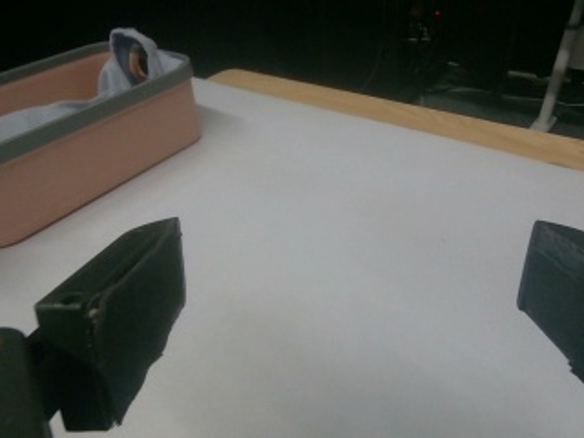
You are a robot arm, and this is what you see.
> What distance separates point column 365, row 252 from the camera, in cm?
30.2 centimetres from the camera.
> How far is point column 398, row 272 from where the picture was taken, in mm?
Around 283 millimetres.
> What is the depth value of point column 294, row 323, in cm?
Estimated at 26.2 centimetres.
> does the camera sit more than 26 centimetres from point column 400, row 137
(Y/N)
Y
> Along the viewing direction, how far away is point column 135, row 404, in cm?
Roughly 23.5 centimetres.
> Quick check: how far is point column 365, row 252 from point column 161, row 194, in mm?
~214 millimetres
